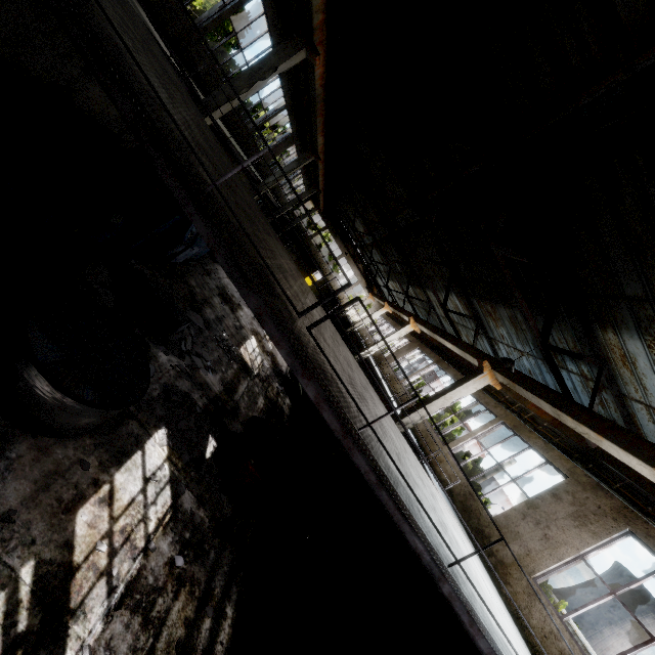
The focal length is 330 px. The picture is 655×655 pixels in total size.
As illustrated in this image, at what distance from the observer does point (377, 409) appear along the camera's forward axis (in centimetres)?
609

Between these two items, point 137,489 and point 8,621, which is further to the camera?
point 137,489

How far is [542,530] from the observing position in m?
9.07

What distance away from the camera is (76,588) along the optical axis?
157 inches

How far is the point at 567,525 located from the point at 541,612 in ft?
7.70

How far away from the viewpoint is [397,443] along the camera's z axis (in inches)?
239

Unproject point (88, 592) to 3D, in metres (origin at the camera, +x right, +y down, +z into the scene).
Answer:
(-2.98, 3.30, 4.08)

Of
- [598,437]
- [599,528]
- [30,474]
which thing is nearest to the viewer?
[30,474]

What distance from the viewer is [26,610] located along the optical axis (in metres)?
3.49

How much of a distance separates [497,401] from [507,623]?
394 inches

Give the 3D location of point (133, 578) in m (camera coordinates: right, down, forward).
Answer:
(-2.76, 3.57, 4.65)

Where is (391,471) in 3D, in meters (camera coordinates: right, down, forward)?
(0.71, 1.59, 3.62)

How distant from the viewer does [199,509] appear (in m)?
6.50

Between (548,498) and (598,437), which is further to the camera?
(548,498)

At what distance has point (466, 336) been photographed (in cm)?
1902

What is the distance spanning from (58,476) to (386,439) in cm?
459

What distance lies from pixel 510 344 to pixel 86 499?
14452 mm

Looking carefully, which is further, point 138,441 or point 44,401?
point 138,441

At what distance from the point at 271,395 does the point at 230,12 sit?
44.8 feet

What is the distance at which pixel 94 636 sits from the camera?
390cm

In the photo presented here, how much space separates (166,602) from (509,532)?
9.18 metres

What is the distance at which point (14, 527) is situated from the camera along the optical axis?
12.4 ft

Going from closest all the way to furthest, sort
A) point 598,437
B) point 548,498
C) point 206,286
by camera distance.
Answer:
point 598,437
point 548,498
point 206,286
